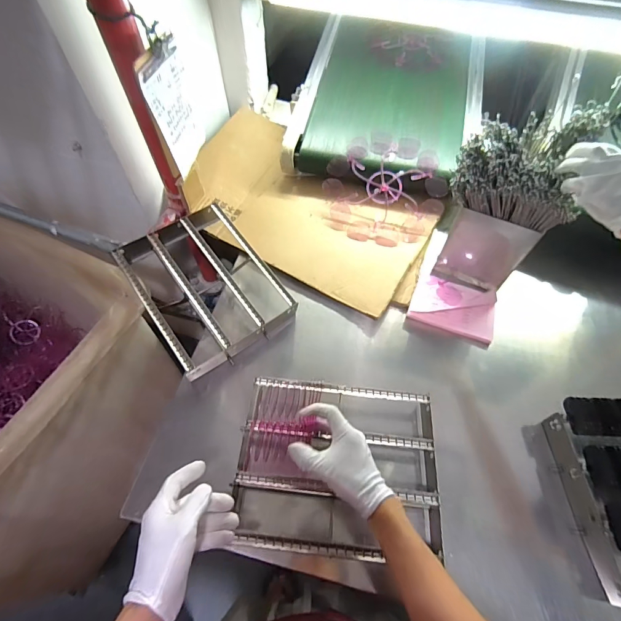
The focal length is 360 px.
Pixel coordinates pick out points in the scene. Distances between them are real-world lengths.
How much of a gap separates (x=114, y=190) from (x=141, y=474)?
2.022 ft

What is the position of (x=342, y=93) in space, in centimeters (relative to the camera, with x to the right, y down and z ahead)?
(8.7, -59.0, 94.8)

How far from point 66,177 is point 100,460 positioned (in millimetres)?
679

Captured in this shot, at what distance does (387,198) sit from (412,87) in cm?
35.4

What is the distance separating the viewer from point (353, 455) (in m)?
0.48

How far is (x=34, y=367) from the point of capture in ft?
3.87

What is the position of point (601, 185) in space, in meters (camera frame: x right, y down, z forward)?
(0.386, -0.167, 0.471)

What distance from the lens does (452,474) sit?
3.254 feet

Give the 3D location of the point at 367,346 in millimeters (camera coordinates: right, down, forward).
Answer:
(121, 73, 771)

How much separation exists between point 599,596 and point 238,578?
101.1 cm

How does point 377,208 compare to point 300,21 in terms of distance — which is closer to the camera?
point 377,208

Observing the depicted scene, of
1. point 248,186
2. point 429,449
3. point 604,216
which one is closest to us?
point 604,216

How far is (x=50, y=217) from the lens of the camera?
102.5cm

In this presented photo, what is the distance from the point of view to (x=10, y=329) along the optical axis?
1.22m

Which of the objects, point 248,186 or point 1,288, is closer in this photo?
point 248,186

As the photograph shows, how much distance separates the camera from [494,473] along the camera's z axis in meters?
0.93

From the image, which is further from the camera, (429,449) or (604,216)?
(429,449)

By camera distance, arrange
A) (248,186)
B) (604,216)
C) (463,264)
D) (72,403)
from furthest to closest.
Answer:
(248,186), (463,264), (72,403), (604,216)

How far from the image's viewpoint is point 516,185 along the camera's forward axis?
0.54 metres

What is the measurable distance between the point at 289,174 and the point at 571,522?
35.78 inches

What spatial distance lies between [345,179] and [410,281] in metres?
0.31

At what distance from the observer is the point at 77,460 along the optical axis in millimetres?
803

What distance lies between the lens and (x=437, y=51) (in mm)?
992
